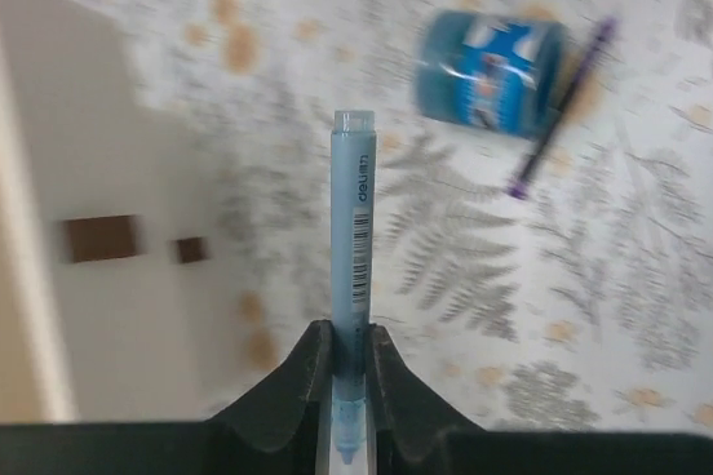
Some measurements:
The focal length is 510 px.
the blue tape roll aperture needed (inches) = 3.1
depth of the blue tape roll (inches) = 10.7
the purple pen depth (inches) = 13.0
